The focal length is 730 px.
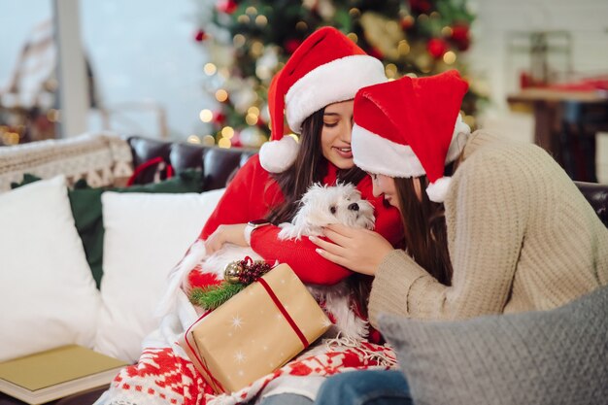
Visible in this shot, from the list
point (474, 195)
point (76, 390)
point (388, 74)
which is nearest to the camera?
point (474, 195)

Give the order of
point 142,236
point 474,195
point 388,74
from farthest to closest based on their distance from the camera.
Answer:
point 388,74
point 142,236
point 474,195

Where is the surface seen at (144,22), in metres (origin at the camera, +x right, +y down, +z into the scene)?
(-1.21, -1.36, 5.53)

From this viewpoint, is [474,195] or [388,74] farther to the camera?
[388,74]

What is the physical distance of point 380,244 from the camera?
5.58 feet

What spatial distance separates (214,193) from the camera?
2.42 meters

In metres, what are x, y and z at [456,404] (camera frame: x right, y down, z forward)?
(0.26, 0.34, 1.24)

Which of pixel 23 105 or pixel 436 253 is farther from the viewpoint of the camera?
pixel 23 105

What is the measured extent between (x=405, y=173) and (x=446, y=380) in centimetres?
49

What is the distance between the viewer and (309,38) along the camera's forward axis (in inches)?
79.0

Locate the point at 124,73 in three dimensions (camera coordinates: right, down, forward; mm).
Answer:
(-1362, -982, 5547)

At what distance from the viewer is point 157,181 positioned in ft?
9.08

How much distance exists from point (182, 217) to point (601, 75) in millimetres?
4858

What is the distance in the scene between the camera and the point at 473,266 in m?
1.43

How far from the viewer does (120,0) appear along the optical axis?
5.39 meters

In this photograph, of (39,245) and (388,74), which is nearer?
(39,245)

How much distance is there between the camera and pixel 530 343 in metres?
1.26

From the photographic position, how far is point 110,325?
2.30m

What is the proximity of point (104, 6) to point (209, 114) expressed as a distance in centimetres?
130

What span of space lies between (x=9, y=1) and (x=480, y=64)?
4.03 metres

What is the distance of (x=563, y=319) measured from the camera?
51.3 inches

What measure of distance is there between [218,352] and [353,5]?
3.07 m

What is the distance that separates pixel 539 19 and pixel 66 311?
5315mm
